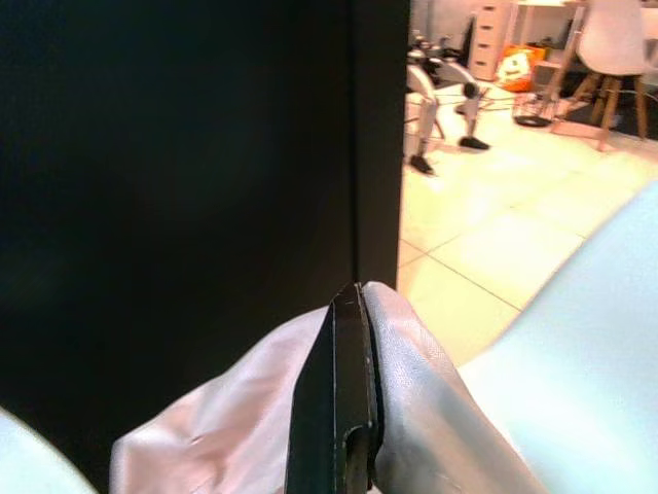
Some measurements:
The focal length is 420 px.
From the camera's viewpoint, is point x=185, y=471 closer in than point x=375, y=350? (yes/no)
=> No.
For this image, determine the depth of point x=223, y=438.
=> Approximately 12.1cm.
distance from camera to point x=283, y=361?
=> Approximately 12.1cm.
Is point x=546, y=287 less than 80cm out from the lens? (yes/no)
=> Yes.
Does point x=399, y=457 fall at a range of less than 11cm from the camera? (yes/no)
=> Yes.
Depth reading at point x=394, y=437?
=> Approximately 6.8cm.
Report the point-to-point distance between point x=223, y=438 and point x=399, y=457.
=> Approximately 7.2cm.
